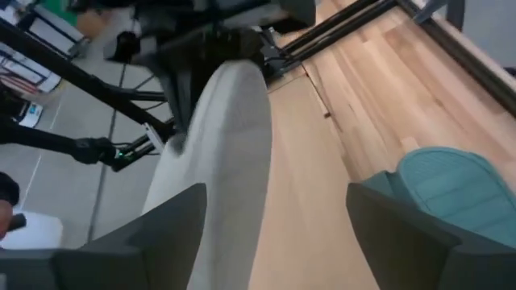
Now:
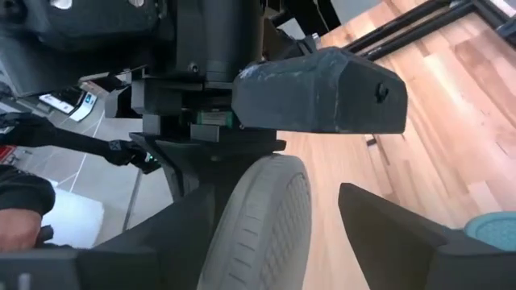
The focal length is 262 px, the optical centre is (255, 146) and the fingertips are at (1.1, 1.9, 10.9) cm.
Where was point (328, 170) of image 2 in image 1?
[293, 137]
